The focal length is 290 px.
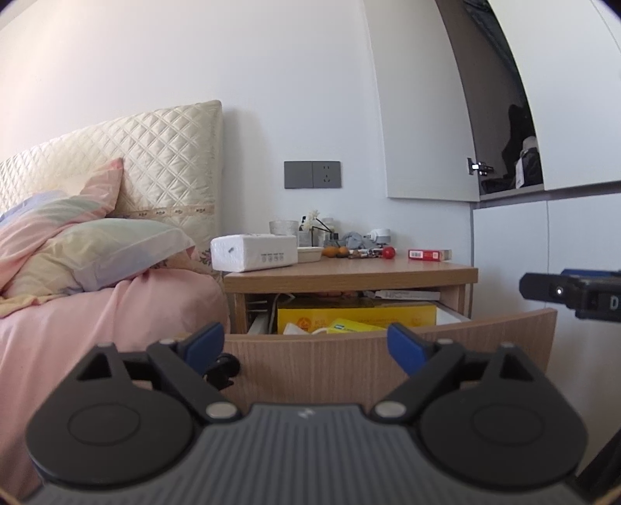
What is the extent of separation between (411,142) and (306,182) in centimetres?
36.0

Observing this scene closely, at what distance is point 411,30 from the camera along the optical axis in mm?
774

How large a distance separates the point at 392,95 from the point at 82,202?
3.030ft

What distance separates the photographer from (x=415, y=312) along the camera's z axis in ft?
1.456

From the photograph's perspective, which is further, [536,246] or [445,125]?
[445,125]

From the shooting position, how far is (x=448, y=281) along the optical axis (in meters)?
0.400

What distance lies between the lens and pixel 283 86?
0.798 meters

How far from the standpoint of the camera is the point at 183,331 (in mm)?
389

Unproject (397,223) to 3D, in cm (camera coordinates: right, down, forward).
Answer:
(27.2, -10.6, 85.3)

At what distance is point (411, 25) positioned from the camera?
2.531ft

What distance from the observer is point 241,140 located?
0.806 meters

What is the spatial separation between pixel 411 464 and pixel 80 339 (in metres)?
0.289

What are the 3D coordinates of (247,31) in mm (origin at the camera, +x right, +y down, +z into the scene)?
(-221, -803, 767)

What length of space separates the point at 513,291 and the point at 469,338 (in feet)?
2.032

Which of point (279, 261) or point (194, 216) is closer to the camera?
point (279, 261)

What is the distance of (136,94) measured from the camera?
758 mm

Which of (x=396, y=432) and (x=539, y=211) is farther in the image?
(x=539, y=211)
